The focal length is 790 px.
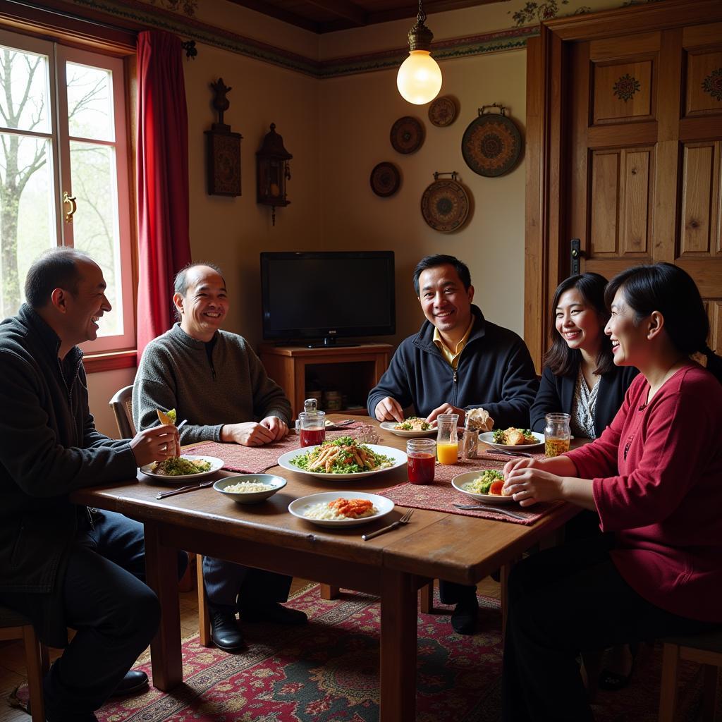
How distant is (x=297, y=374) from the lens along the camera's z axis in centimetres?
450

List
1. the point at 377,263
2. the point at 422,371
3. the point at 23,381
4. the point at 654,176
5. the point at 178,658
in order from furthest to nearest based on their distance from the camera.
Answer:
the point at 377,263
the point at 654,176
the point at 422,371
the point at 178,658
the point at 23,381

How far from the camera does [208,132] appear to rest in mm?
4383

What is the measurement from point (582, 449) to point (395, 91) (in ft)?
11.4

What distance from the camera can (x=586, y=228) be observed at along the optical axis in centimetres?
427

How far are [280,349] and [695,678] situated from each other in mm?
2804

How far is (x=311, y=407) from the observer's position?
7.89ft

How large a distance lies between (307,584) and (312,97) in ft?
10.9

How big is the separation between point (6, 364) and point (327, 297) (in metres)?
2.91

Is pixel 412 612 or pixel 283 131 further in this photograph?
pixel 283 131

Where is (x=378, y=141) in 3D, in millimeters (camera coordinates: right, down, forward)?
(110, -1405, 5035)

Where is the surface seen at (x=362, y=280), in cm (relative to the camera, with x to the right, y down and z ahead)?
(1, -49, 478)

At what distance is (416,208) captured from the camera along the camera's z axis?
16.2ft

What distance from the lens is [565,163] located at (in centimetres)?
429

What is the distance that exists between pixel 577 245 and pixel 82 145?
102 inches

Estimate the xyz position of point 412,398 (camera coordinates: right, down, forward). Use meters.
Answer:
(0.20, 0.14, 3.05)

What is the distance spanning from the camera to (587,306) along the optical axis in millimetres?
2500

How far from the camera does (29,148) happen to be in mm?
3564

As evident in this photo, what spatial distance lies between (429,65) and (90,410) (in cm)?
234

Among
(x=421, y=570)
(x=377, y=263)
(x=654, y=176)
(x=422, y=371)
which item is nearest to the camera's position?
(x=421, y=570)

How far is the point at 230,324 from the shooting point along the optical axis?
15.3 ft

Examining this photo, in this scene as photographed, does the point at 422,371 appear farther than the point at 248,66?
No
